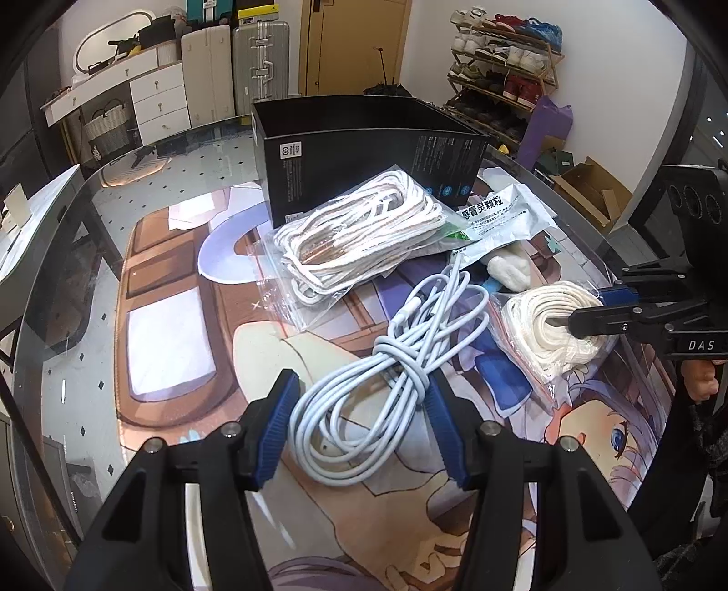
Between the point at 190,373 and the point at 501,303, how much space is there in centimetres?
18.2

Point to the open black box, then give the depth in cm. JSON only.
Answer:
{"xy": [364, 154], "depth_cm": 16.4}

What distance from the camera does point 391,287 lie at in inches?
6.69

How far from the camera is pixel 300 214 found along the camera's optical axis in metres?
0.180

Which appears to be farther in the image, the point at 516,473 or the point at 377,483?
the point at 377,483

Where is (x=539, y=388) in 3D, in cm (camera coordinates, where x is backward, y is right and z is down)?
(-12.7, 9.8, 4.8)

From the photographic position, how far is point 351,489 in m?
0.100

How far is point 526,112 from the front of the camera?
105.8cm

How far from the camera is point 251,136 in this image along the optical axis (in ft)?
4.345

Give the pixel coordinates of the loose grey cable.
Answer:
[391,363]

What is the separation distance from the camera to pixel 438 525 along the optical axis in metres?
0.091

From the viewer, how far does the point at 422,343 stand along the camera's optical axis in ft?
0.373

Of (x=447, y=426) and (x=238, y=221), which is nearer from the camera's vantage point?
(x=447, y=426)

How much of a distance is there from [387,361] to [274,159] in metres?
0.127

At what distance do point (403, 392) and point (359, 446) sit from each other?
3.1 centimetres

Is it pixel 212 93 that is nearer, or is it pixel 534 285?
pixel 534 285

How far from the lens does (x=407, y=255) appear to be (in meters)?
0.160

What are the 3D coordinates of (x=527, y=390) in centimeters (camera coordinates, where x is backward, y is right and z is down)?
(-13.5, 9.5, 5.1)

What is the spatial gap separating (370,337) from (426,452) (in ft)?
0.217
